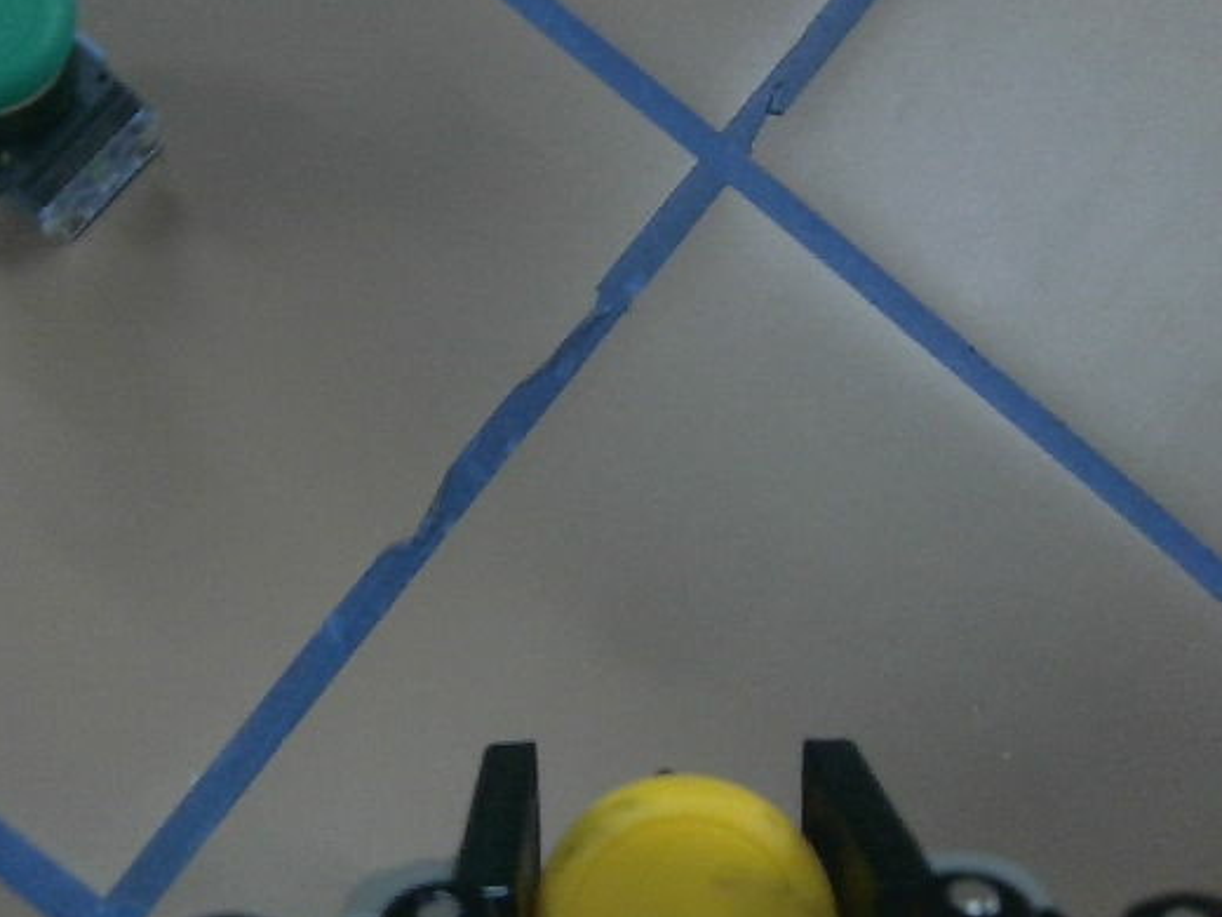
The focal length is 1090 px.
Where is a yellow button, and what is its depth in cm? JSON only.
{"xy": [685, 878], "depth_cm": 13.3}
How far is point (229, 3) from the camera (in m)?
0.28
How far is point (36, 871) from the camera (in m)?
0.24
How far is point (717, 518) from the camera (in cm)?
28.2
